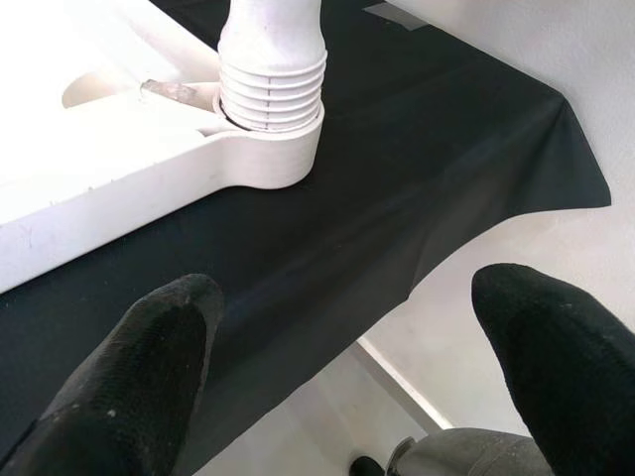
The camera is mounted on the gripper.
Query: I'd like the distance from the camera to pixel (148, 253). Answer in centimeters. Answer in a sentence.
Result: The camera sees pixel (148, 253) at a depth of 19.2 cm.
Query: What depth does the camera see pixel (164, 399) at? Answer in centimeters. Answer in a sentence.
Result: The estimated depth of pixel (164, 399) from the camera is 6.7 cm.
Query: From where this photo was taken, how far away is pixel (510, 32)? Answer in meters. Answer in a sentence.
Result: Seen from the camera, pixel (510, 32) lies at a depth of 0.390 m.
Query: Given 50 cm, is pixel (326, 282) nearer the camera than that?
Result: yep
